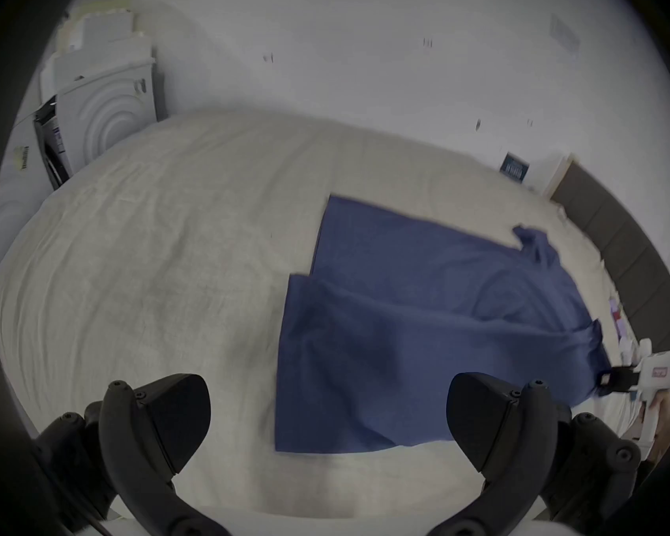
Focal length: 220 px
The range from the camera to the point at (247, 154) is 44 cm.
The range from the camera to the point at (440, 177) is 54 cm.
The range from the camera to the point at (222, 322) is 20 cm.
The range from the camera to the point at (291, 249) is 28 cm.
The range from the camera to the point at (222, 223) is 29 cm.
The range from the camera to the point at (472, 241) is 36 cm.
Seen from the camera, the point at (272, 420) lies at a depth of 16 cm.
